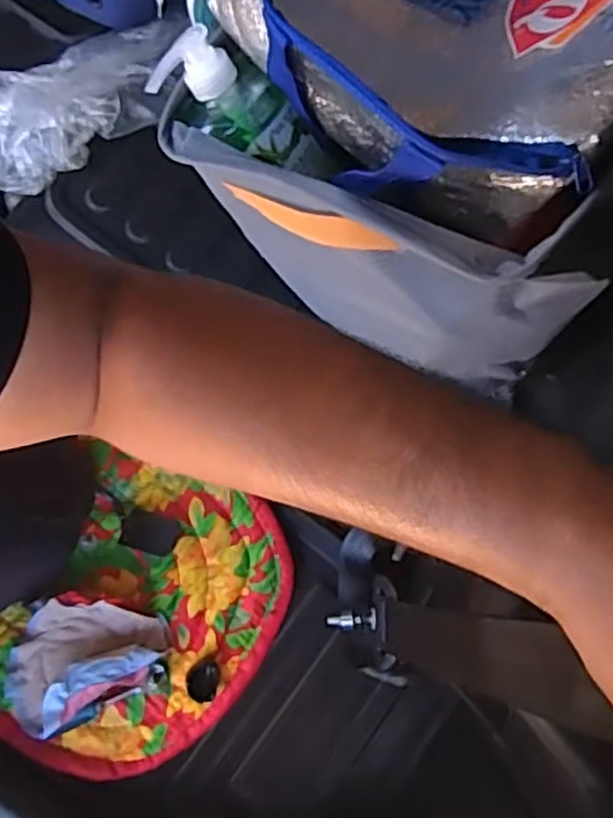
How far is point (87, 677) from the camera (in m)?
0.704
